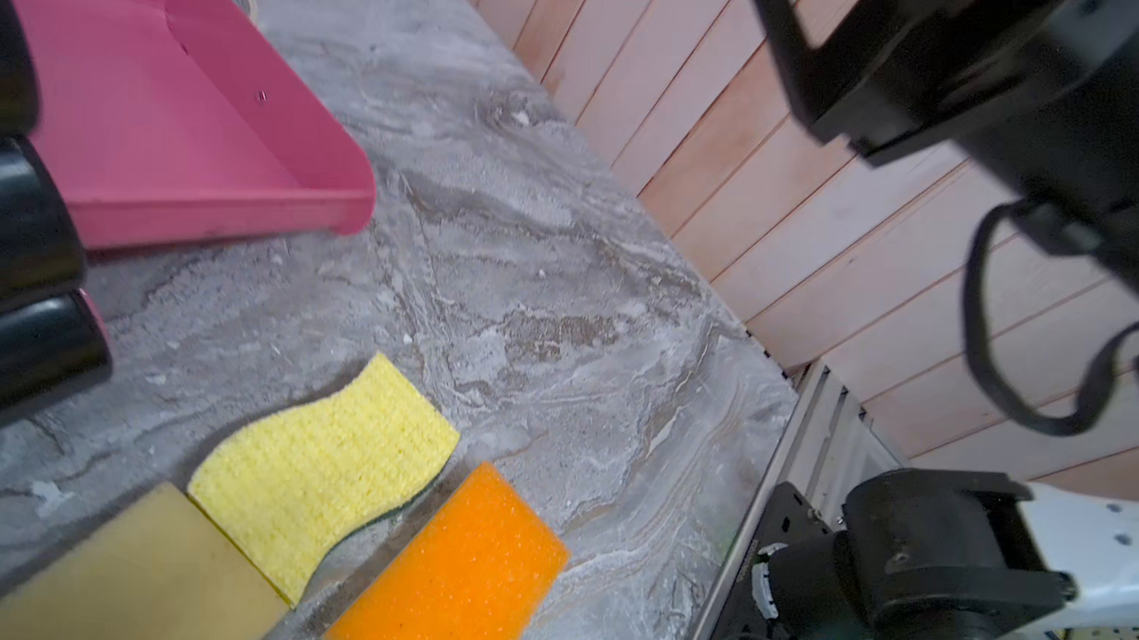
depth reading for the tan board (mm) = 164
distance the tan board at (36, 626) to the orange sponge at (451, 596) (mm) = 147
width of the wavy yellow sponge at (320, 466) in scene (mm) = 64
